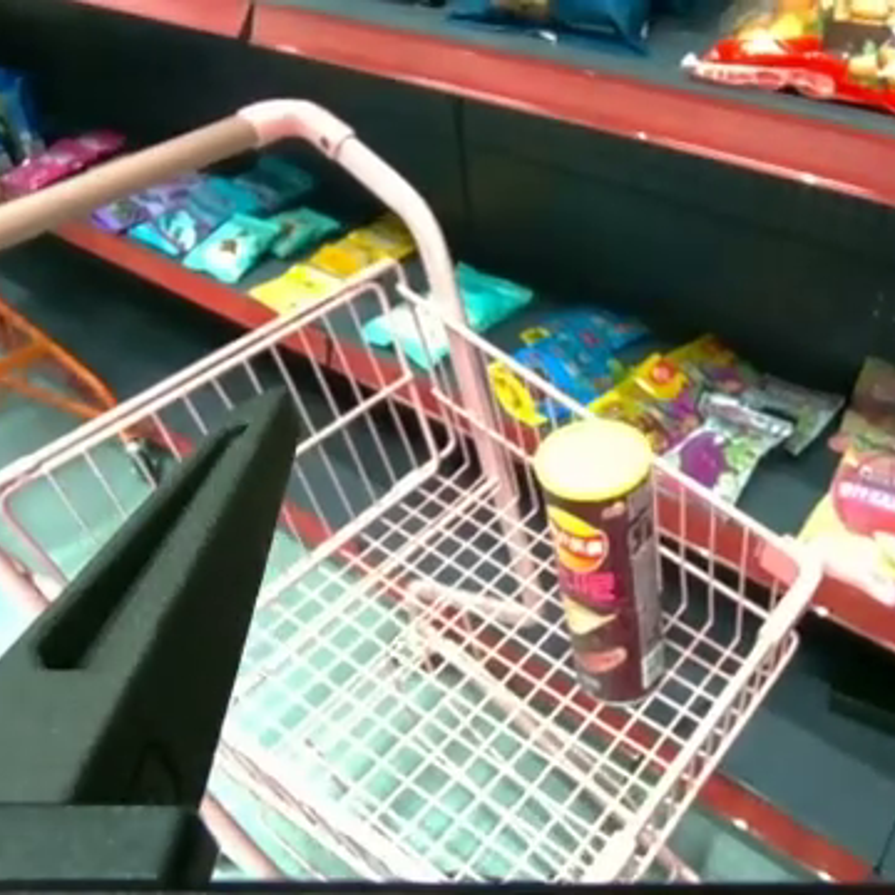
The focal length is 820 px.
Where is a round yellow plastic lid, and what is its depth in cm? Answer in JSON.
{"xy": [595, 456], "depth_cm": 48.2}
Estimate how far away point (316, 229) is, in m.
1.25
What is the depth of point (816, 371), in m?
1.02
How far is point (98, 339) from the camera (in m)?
1.84
